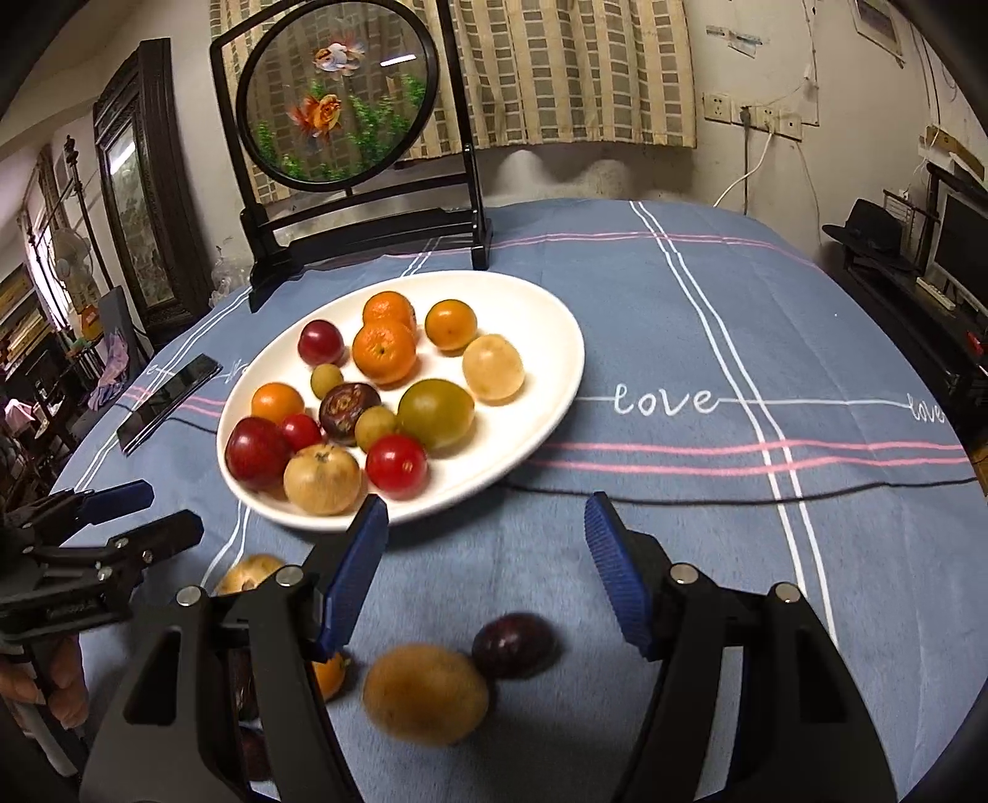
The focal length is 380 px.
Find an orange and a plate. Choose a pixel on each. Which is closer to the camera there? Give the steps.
Orange: at (382, 349), depth: about 23.9 cm
Plate: at (512, 307), depth: about 28.7 cm
Depths: 23.9 < 28.7
Closer to the camera: orange
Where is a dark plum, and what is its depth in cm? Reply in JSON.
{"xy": [516, 645], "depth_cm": 11.2}
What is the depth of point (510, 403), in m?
0.230
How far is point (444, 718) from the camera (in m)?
0.090
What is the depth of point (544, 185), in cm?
94.8
